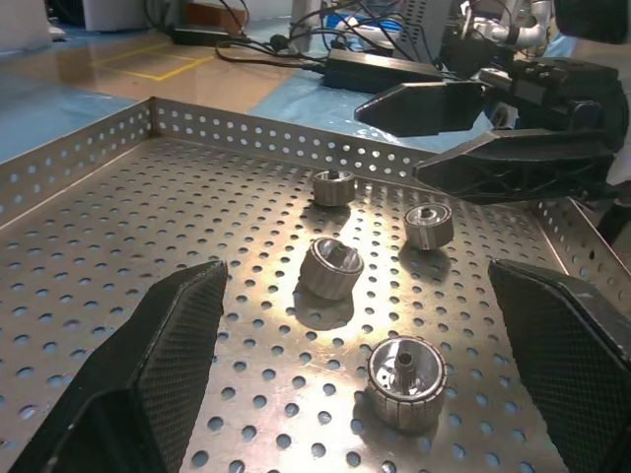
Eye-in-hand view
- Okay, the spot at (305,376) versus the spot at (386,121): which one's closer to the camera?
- the spot at (305,376)
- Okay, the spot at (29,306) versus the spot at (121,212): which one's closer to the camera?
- the spot at (29,306)
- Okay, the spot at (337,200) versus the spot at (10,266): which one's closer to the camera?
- the spot at (10,266)
